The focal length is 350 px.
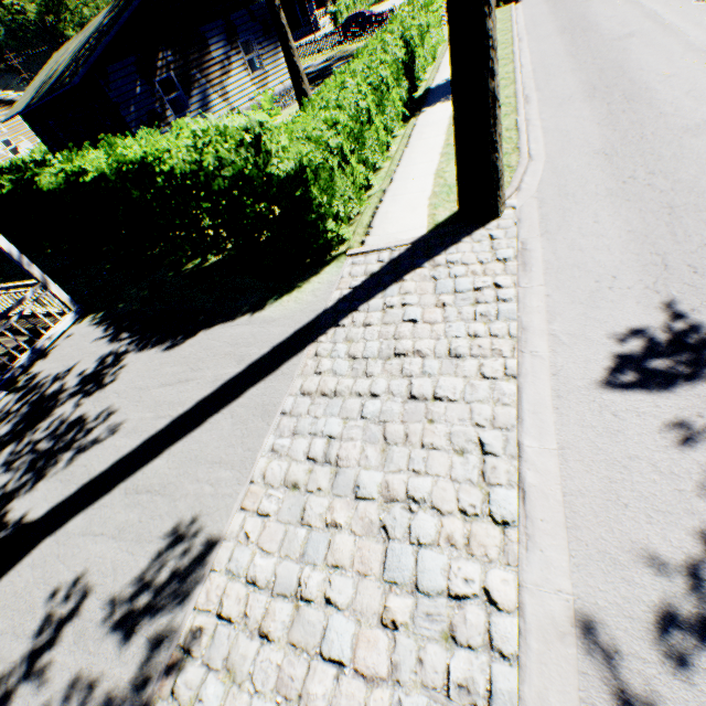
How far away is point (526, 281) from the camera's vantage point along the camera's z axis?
18.1ft

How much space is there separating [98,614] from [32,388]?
6172 mm

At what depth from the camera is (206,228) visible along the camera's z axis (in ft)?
25.9

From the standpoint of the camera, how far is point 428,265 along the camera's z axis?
6523mm

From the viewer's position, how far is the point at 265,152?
6664mm

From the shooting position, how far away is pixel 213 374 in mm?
6359

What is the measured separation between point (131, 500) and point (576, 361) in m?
6.27

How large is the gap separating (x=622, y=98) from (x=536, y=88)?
311 cm

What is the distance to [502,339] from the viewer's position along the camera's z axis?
492 cm

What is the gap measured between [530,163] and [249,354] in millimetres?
7500

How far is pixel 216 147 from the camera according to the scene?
609cm

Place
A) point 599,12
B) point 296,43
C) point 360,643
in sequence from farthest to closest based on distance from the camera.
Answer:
point 296,43 → point 599,12 → point 360,643

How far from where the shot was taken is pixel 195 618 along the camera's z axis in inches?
147

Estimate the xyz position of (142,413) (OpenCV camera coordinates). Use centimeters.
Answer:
(-371, 106, 623)

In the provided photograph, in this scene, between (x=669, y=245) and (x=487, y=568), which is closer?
(x=487, y=568)

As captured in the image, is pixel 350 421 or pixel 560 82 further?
pixel 560 82

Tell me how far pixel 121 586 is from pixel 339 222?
7.00 m

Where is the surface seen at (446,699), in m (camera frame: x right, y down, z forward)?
(0.73, 2.70, 2.75)

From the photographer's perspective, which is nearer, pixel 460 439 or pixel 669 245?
pixel 460 439

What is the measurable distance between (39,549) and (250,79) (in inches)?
869

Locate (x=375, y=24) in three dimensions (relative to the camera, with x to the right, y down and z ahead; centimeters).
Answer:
(198, -2870, 3088)

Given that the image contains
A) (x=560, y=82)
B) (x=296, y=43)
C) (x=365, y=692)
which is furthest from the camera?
(x=296, y=43)

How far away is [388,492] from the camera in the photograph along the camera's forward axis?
12.9 ft
